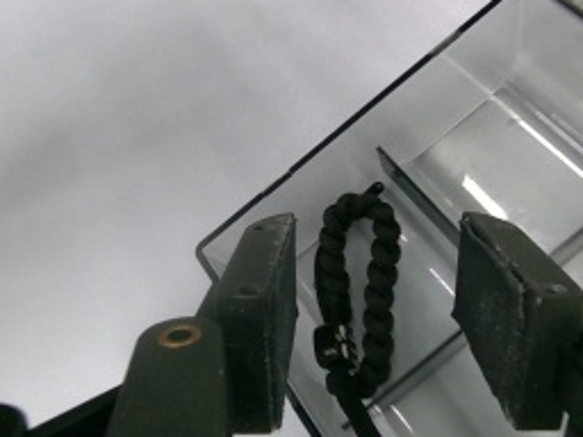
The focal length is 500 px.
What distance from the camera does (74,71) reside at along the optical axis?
0.266m

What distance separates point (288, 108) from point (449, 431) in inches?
5.34

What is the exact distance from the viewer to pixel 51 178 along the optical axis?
0.804 feet

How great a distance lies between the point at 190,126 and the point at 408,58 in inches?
3.84

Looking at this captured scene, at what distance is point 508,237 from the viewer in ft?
0.281

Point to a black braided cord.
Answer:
[358, 297]

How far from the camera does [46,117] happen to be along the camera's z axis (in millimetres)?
262

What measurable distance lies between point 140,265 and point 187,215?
0.092 ft

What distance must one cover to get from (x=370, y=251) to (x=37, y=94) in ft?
0.657

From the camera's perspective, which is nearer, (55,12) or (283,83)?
(283,83)

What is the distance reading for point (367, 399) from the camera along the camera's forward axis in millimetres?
151

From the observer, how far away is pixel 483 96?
0.555 feet

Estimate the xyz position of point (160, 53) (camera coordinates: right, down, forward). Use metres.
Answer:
(-0.061, -0.078, 0.247)

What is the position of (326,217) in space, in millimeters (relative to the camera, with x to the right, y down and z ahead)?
(12, 0, 159)

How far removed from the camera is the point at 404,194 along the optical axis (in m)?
0.168

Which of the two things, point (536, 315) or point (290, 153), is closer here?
point (536, 315)

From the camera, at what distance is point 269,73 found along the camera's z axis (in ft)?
0.711

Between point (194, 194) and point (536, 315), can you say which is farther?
point (194, 194)
